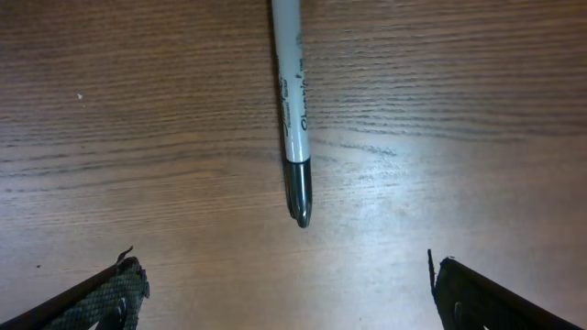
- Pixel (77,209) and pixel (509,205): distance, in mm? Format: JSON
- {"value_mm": 279}
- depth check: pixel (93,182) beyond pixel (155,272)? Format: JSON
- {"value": false}
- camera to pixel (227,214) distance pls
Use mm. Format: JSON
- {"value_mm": 186}
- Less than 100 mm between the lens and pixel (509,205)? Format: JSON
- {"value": false}
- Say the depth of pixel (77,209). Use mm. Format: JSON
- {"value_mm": 174}
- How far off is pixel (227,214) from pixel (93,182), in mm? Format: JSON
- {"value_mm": 77}
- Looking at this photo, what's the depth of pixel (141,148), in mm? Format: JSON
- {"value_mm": 156}
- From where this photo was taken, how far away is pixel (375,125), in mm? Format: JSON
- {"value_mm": 160}
